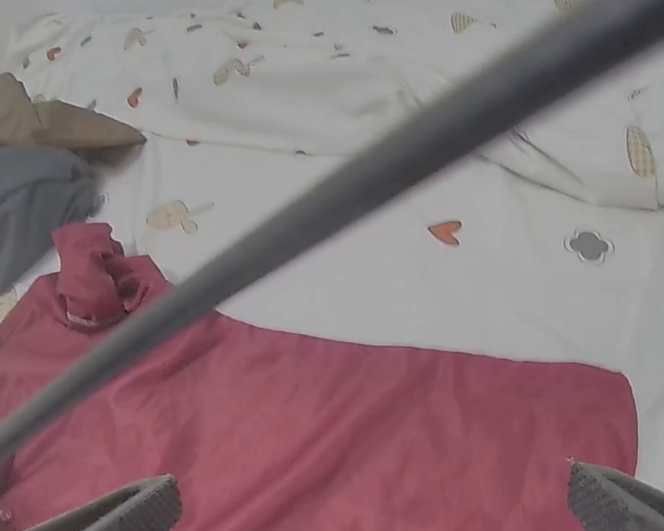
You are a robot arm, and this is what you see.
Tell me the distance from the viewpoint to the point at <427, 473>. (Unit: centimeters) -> The point at <427, 473> sits about 26.9 centimeters away.
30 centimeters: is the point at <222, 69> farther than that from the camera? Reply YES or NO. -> YES
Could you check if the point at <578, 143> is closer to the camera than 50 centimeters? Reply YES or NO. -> YES
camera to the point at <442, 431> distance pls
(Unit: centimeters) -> About 28.6 centimeters.
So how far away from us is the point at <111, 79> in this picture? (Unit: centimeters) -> Looks like 83.3 centimeters.
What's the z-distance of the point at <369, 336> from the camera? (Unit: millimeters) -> Looks like 358 millimeters.
